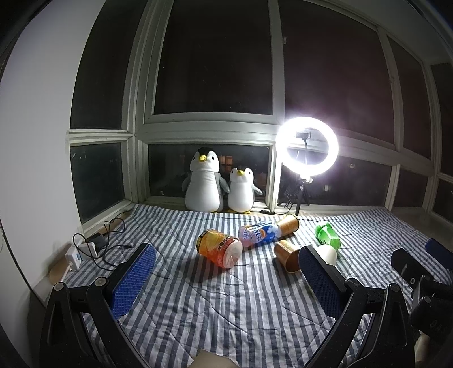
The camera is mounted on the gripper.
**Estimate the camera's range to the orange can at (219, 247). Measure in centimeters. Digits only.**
41.0

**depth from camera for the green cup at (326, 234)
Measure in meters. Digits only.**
0.502

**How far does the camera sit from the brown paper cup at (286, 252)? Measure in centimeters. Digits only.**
41.2

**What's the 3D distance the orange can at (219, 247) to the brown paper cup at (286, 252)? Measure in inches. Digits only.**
6.8

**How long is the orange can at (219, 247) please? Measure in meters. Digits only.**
0.120

